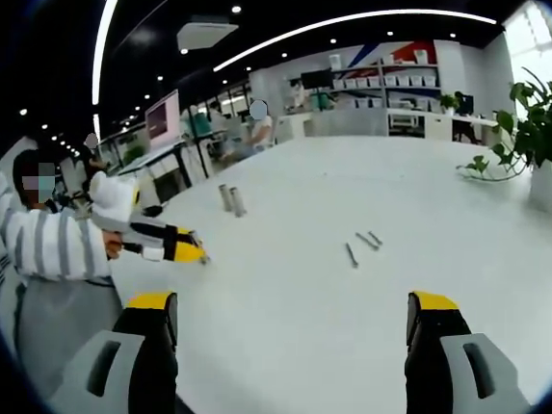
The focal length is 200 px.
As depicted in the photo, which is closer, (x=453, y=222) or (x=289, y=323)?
(x=289, y=323)

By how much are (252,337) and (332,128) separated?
1.186 m

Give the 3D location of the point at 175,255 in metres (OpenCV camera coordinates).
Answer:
(-0.146, 0.070, 0.264)

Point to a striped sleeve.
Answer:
(49,240)

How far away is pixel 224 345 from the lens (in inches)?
7.26

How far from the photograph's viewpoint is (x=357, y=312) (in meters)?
0.190

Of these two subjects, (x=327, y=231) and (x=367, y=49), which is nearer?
(x=327, y=231)

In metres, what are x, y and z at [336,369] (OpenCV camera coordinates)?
(0.054, 0.152, 0.139)

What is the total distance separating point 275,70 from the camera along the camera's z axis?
503.4 cm

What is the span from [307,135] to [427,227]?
385.1cm

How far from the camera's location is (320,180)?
1.778 ft

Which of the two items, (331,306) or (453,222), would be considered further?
(453,222)

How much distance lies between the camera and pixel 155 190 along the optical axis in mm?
1822

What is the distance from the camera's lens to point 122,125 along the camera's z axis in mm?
3962

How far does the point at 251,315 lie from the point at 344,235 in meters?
0.191

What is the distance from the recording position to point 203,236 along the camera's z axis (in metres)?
0.404

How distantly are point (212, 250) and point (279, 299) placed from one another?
0.173 m

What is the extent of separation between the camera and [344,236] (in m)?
0.313
